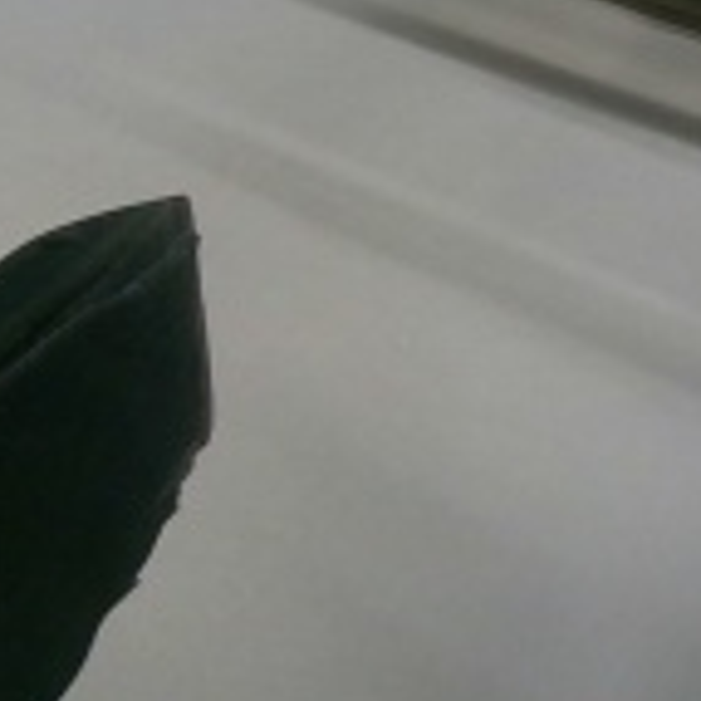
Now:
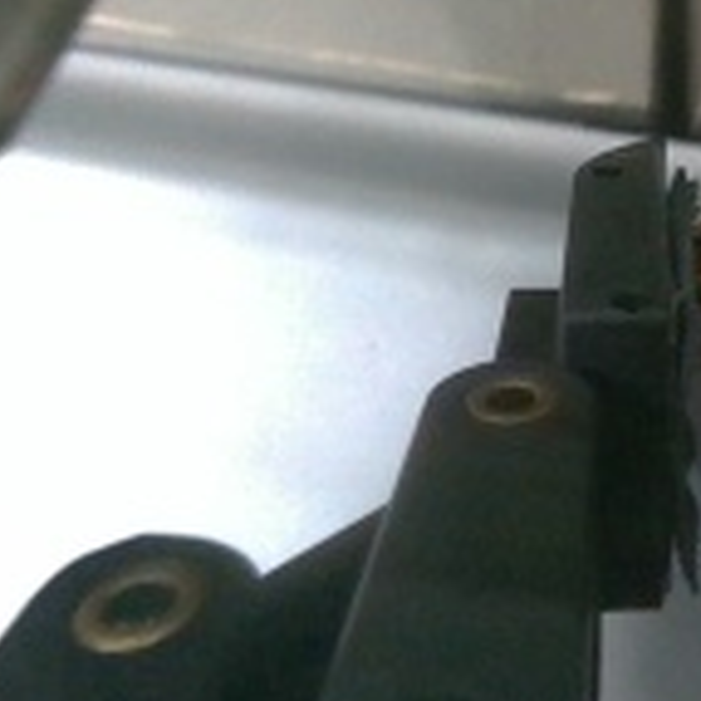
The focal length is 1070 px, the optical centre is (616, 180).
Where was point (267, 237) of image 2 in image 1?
[575, 120]
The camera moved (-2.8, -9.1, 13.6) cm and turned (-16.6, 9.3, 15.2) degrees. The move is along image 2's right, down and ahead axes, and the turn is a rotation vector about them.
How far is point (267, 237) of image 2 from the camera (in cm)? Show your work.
Same point in image 1: (575, 120)
Lens distortion: small
Corrected for the turn = (575, 120) rotated by (16.6, -9.3, -15.2) degrees = (332, -168)
Disparity in y = -168 - 237 = -405 px
Pixels from centre = -168 - 180 = -348 px
Depth = (focal length * move down - pixels from centre * move ahead) / disparity = (1070 * (-9.1) - (-348) * 13.6) / (-405) = (-9737 - (-4732.8)) / (-405) = -5004.2 / (-405) = 12.4 cm
